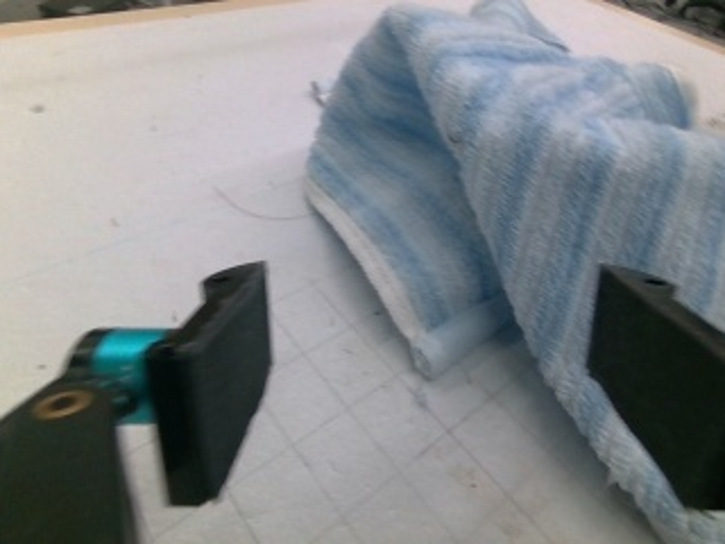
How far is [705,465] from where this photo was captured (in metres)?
0.07

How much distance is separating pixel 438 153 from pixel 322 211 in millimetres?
52

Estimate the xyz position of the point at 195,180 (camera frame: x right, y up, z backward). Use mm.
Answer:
(-73, 41, -220)

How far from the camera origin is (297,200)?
0.22 m

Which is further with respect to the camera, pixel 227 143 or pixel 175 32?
pixel 175 32

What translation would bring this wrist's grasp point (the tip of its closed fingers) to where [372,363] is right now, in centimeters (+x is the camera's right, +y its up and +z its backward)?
(-1.1, -2.2, -4.7)

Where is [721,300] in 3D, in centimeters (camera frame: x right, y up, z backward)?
(9.2, -0.7, -12.1)

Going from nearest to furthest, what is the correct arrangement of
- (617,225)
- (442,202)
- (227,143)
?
(617,225), (442,202), (227,143)

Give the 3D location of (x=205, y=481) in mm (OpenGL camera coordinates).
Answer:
(-21, -29, -68)

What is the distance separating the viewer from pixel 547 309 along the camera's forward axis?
0.472 ft

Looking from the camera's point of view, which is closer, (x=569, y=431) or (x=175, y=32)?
(x=569, y=431)

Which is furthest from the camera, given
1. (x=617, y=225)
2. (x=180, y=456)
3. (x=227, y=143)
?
(x=227, y=143)

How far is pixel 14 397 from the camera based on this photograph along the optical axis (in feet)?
0.46

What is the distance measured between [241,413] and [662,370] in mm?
67

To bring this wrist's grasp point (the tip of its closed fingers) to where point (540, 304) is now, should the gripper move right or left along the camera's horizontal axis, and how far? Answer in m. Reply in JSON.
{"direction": "right", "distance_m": 0.040}

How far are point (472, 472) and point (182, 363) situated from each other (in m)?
0.10

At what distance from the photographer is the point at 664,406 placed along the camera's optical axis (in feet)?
0.24

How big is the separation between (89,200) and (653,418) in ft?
0.68

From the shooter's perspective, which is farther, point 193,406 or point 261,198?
point 261,198

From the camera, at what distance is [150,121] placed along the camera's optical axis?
25.1 cm

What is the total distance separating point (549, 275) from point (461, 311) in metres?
0.04

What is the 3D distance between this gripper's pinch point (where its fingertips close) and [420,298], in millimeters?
57

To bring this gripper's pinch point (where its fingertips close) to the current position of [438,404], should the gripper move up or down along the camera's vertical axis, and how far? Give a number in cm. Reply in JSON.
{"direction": "down", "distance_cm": 3.4}

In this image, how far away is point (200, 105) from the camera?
10.51 inches

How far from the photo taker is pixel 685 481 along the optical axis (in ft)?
0.23

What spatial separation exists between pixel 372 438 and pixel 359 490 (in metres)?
0.02

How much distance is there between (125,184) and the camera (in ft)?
0.70
